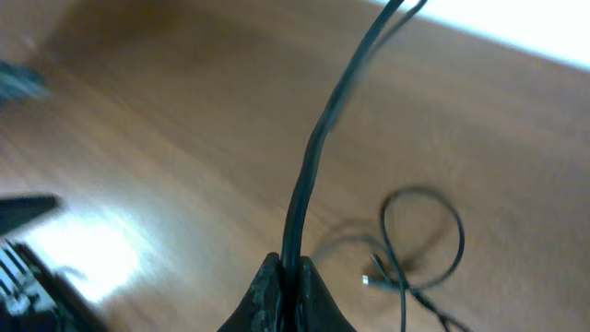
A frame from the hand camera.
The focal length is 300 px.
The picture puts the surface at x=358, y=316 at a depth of 403 mm.
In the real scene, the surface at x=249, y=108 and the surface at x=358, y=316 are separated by 378 mm, point to point.
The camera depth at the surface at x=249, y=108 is 544 mm.
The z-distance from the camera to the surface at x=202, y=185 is 517 mm.
